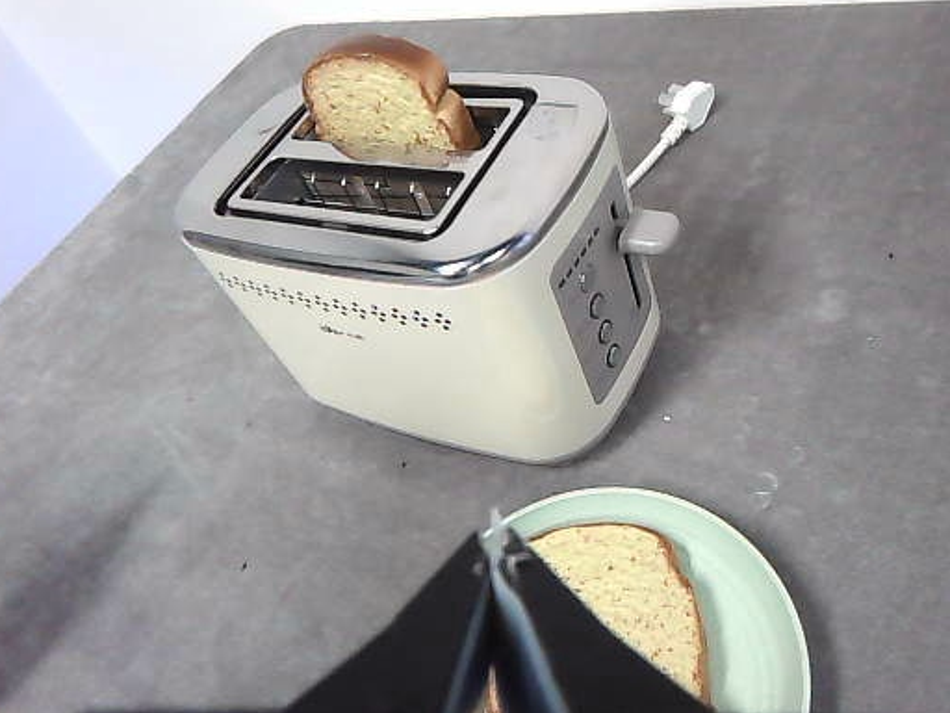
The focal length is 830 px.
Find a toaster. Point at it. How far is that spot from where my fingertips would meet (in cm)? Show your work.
Where the fingertips would meet: pixel (502, 592), depth: about 12.3 cm
Toaster: pixel (457, 299), depth: about 39.7 cm
Ahead = object depth - fingertip depth = 39.7 - 12.3 = 27.4 cm
Right of the fingertips: about -1.9 cm
Down from the fingertips: about -7.3 cm
Total distance = sqrt(ahead^2 + right^2 + down^2) = sqrt(27.4^2 + (-1.9)^2 + (-7.3)^2) = 28.4 cm
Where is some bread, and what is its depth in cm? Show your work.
Position in the image: (375, 91)
Edges: (388, 38), (392, 148)
Span in pixels = sqrt((392 - 388)^2 + (148 - 38)^2) = 110 px
True span: about 5.9 cm
Depth = focal length * true span / span in pixels = 830 * 5.9 / 110 = 44.5 cm
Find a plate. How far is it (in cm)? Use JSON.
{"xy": [759, 661], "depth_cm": 40.5}
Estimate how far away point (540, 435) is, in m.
0.48
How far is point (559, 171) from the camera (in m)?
0.40
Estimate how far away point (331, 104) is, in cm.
48.4
